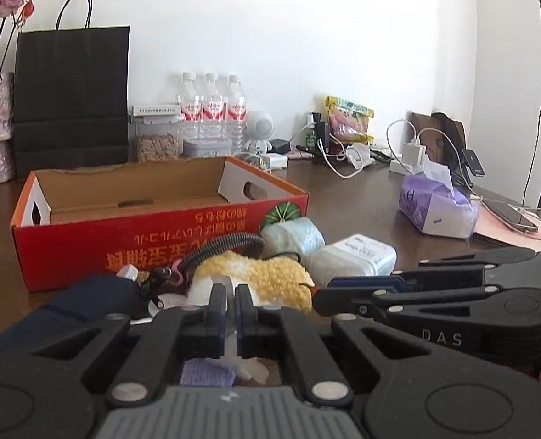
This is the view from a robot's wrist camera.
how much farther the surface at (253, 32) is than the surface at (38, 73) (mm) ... 302
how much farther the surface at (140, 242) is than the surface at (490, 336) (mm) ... 196
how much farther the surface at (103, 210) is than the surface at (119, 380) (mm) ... 410
